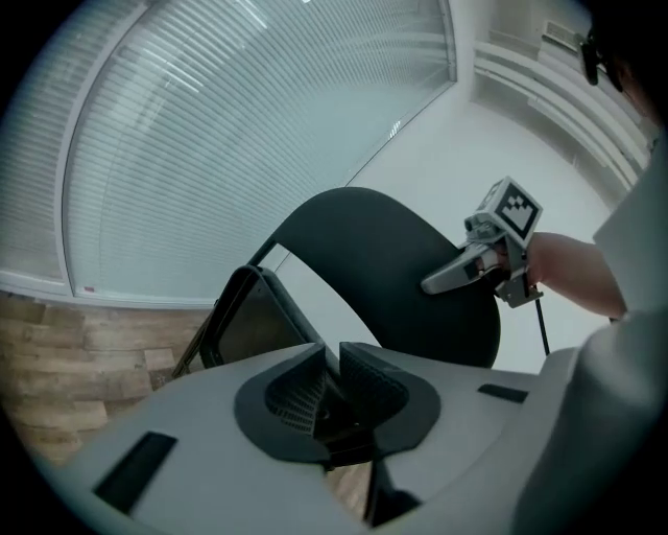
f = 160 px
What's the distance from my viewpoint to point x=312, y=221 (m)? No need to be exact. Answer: Around 0.28 metres.
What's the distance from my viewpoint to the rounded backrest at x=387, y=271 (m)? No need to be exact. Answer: Around 0.24 metres.
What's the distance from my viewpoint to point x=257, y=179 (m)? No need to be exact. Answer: Around 0.56 metres.
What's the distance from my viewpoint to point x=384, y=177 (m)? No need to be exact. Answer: Around 0.83 metres.
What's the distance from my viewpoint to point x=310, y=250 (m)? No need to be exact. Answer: Around 0.28 metres.
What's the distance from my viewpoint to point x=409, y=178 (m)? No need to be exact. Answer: Around 0.79 metres.
